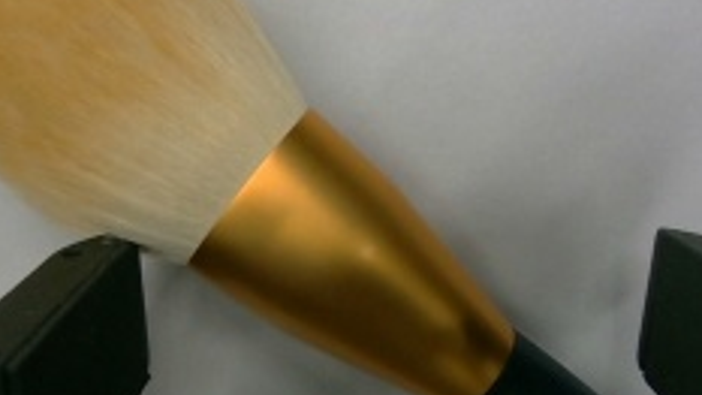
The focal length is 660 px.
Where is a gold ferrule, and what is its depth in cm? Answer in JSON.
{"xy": [323, 251], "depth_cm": 8.4}
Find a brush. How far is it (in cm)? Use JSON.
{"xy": [109, 82], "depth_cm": 8.0}
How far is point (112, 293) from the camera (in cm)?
8.3
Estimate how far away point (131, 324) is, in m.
0.088
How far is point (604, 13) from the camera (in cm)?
11.1
